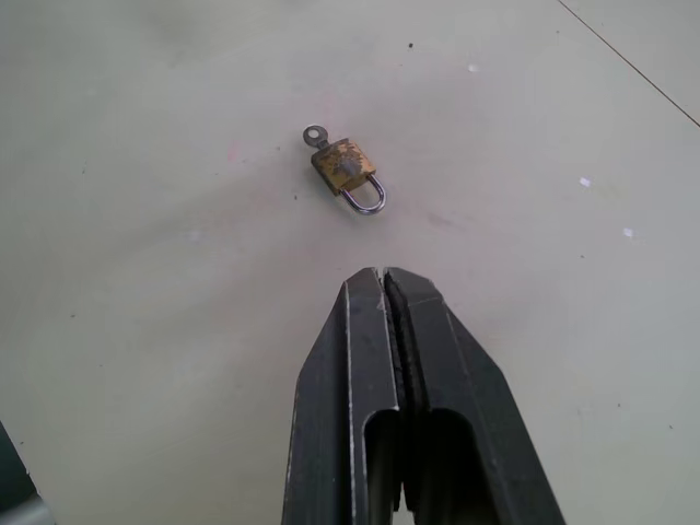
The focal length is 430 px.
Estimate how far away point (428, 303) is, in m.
0.073
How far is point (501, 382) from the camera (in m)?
0.063
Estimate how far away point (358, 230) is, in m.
0.194
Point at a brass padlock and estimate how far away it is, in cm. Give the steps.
Position in the image: (341, 163)
Edge pixels: (326, 182), (362, 154)
Span in the image = sqrt((362 - 326)^2 + (182 - 154)^2) = 46 px
Physical span: about 2.2 cm
Depth = focal length * physical span / span in the image = 430 * 2.2 / 46 = 20.6 cm
